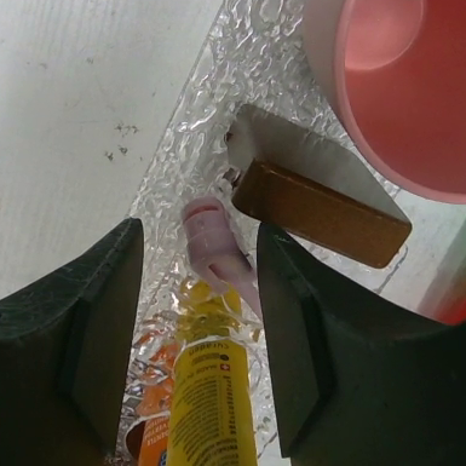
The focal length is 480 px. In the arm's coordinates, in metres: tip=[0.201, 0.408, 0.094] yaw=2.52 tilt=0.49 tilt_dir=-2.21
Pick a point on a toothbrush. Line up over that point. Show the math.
Toothbrush: at (216, 246)
Where the gripper would land: (197, 233)
Gap right in the picture ≈ 0.005 m
Gap up in the picture ≈ 0.000 m
Picture right, in the arm's axes = (cos(yaw), sin(yaw)) = (cos(2.52), sin(2.52)) = (-0.813, 0.582)
Picture up, in the arm's axes = (-sin(yaw), cos(yaw)) = (-0.582, -0.813)
Move = gap right × picture right + gap up × picture up = 0.005 × (-0.813, 0.582) + 0.000 × (-0.582, -0.813) = (-0.004, 0.003) m
Target = tip + move = (0.201, 0.408) + (-0.004, 0.003) = (0.197, 0.411) m
Length of the move = √((-0.004)² + 0.003²) = 0.005 m
Lined up before moving (within 0.02 m)? 0.005 < 0.02, so yes
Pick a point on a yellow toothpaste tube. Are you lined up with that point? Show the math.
Yellow toothpaste tube: at (211, 406)
Where the gripper would land: (197, 233)
Gap right in the picture ≈ 0.004 m
Gap up in the picture ≈ -0.060 m
Picture right, in the arm's axes = (cos(yaw), sin(yaw)) = (cos(2.52), sin(2.52)) = (-0.813, 0.582)
Picture up, in the arm's axes = (-sin(yaw), cos(yaw)) = (-0.582, -0.813)
Move = gap right × picture right + gap up × picture up = 0.004 × (-0.813, 0.582) + (-0.060) × (-0.582, -0.813) = (0.032, 0.051) m
Target = tip + move = (0.201, 0.408) + (0.032, 0.051) = (0.233, 0.459) m
Length of the move = √(0.032² + 0.051²) = 0.060 m
Lined up (within 0.02 m)? 0.060 ≥ 0.02, so no
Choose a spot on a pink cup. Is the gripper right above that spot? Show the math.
Pink cup: at (452, 42)
Where the gripper would land: (197, 233)
Gap right in the picture ≈ 0.098 m
Gap up in the picture ≈ 0.053 m
Picture right, in the arm's axes = (cos(yaw), sin(yaw)) = (cos(2.52), sin(2.52)) = (-0.813, 0.582)
Picture up, in the arm's axes = (-sin(yaw), cos(yaw)) = (-0.582, -0.813)
Move = gap right × picture right + gap up × picture up = 0.098 × (-0.813, 0.582) + 0.053 × (-0.582, -0.813) = (-0.111, 0.014) m
Target = tip + move = (0.201, 0.408) + (-0.111, 0.014) = (0.090, 0.422) m
Length of the move = √((-0.111)² + 0.014²) = 0.112 m
Lined up (within 0.02 m)? 0.112 ≥ 0.02, so no
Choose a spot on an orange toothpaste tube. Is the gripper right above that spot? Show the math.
Orange toothpaste tube: at (150, 435)
Where the gripper would land: (197, 233)
Gap right in the picture ≈ -0.021 m
Gap up in the picture ≈ -0.108 m
Picture right, in the arm's axes = (cos(yaw), sin(yaw)) = (cos(2.52), sin(2.52)) = (-0.813, 0.582)
Picture up, in the arm's axes = (-sin(yaw), cos(yaw)) = (-0.582, -0.813)
Move = gap right × picture right + gap up × picture up = -0.021 × (-0.813, 0.582) + (-0.108) × (-0.582, -0.813) = (0.080, 0.076) m
Target = tip + move = (0.201, 0.408) + (0.080, 0.076) = (0.281, 0.484) m
Length of the move = √(0.080² + 0.076²) = 0.110 m
Lined up (within 0.02 m)? 0.110 ≥ 0.02, so no
